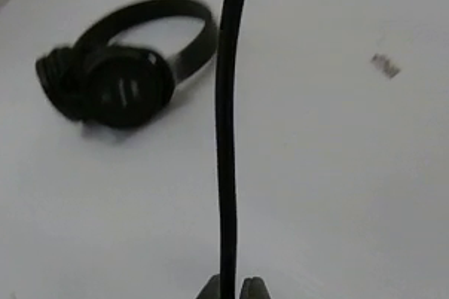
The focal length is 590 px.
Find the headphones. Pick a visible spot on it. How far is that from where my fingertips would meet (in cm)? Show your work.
Where the fingertips would meet: pixel (236, 291), depth ≈ 14.9 cm
Headphones: pixel (103, 82), depth ≈ 47.1 cm
Forward = object depth - fingertip depth = 47.1 - 14.9 = 32.2 cm
Right of the fingertips ≈ -12.1 cm
Down from the fingertips ≈ -12.7 cm
Total distance = √(forward² + right² + down²) = √(32.2² + (-12.1)² + (-12.7)²) = 36.7 cm
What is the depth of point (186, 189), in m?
0.436
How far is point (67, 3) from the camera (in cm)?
65.9
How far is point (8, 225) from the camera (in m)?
0.481
